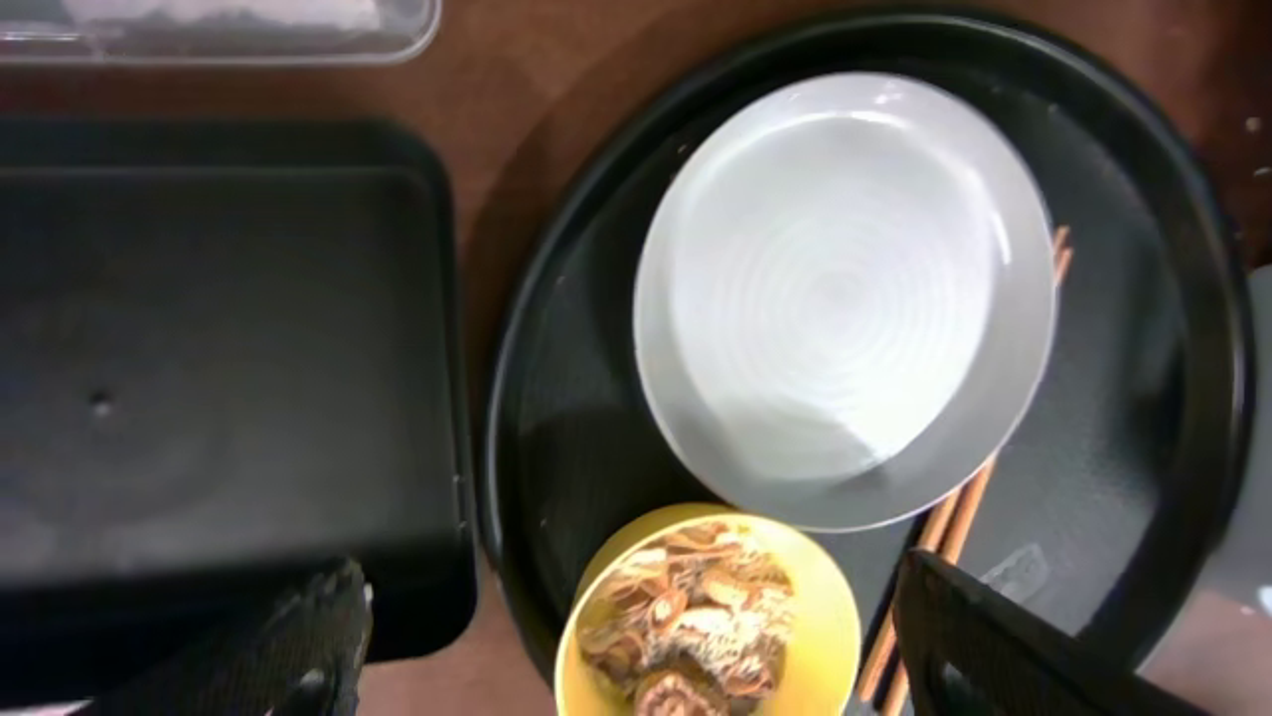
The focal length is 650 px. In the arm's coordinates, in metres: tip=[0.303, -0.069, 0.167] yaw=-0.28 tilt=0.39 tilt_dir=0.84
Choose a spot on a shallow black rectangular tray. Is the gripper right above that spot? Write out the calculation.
Shallow black rectangular tray: at (219, 378)
Where the gripper would land: (563, 396)
Offset right in the picture: about -0.128 m
Offset up in the picture: about 0.010 m
Picture right, in the arm's axes = (cos(yaw), sin(yaw)) = (cos(-0.28), sin(-0.28)) = (0.961, -0.276)
Picture up, in the arm's axes = (-sin(yaw), cos(yaw)) = (0.276, 0.961)
Move = offset right * picture right + offset up * picture up = -0.128 * (0.961, -0.276) + 0.010 * (0.276, 0.961) = (-0.120, 0.045) m
Target = tip + move = (0.303, -0.069) + (-0.120, 0.045) = (0.183, -0.024) m
Distance to move = sqrt((-0.120)^2 + 0.045^2) = 0.128 m
Lined up (within 0.02 m)? 0.128 >= 0.02, so no
